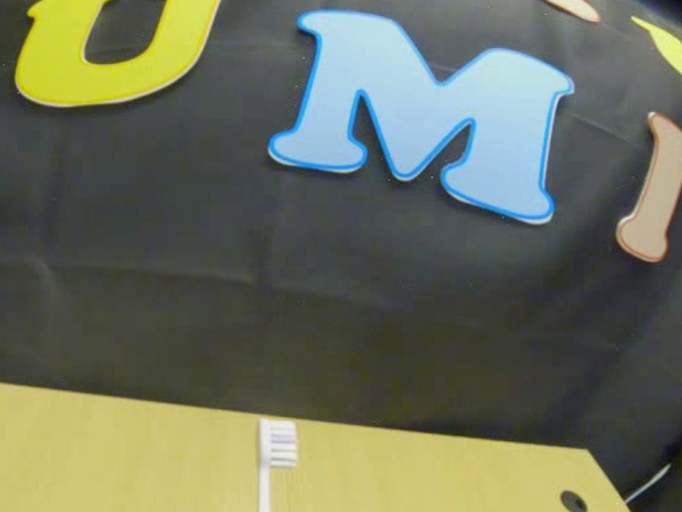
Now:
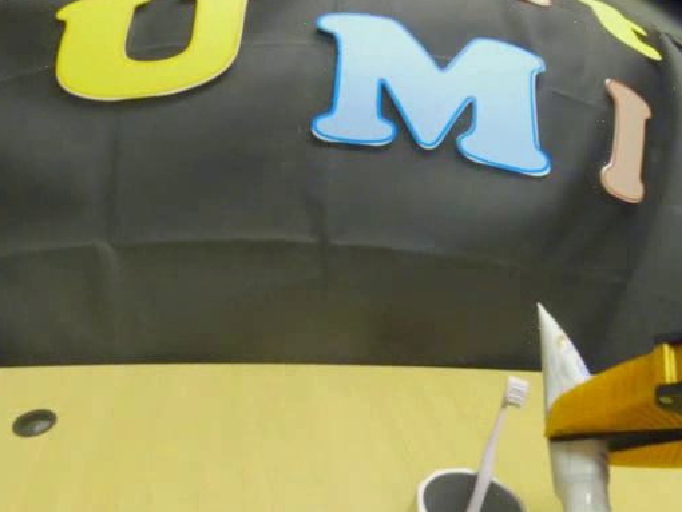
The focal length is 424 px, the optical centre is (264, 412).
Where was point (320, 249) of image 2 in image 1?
[261, 288]
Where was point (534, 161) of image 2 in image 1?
[534, 204]
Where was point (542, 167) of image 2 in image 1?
[542, 213]
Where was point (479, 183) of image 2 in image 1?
[462, 227]
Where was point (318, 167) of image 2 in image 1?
[271, 195]
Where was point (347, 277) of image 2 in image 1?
[288, 321]
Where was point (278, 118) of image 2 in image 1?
[236, 133]
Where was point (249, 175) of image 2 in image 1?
[192, 200]
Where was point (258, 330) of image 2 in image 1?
[189, 366]
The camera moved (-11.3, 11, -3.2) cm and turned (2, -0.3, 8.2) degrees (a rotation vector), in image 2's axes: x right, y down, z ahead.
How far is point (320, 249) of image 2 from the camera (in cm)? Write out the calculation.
Match in image 1: (261, 288)
Lens distortion: too large to triangulate
Depth ~ 60.4 cm
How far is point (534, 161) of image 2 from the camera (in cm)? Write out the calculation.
Match in image 1: (534, 204)
Lens distortion: too large to triangulate
Depth ~ 47.8 cm
